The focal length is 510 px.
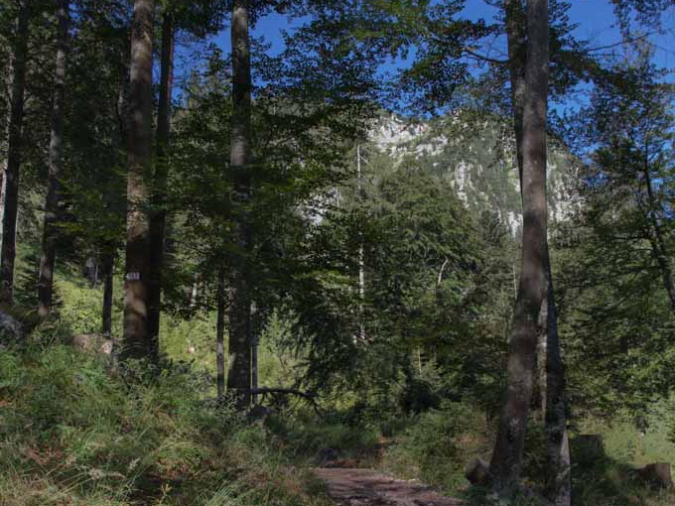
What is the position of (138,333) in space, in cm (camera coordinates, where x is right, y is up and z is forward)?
(-303, -126, 810)

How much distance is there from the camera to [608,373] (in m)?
12.2

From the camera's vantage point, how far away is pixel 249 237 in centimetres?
963

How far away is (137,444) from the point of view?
15.7ft

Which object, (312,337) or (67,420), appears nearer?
(67,420)

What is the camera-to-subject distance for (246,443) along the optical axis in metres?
6.13

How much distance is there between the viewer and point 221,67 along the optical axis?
445 inches

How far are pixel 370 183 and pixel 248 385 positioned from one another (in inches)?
790

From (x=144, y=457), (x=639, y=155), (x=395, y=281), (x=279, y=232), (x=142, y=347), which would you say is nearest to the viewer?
(x=144, y=457)

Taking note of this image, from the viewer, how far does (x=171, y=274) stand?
10.5 meters

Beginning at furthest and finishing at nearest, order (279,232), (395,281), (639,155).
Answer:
(395,281) > (639,155) > (279,232)

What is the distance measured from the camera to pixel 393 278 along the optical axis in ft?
52.8

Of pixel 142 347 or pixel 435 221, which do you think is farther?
pixel 435 221

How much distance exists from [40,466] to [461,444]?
9.51m

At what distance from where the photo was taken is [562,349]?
44.1 feet

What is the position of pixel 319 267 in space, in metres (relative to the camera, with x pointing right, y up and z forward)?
(-0.35, -0.31, 10.56)

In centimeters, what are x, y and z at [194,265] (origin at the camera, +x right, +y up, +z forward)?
(-281, -27, 1046)

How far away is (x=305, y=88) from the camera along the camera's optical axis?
10.4 m

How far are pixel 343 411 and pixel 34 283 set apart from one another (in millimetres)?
13137

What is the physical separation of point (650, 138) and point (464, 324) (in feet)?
24.7

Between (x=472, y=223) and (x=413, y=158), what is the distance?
16.3 meters

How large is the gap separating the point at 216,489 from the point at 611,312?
12.6 meters
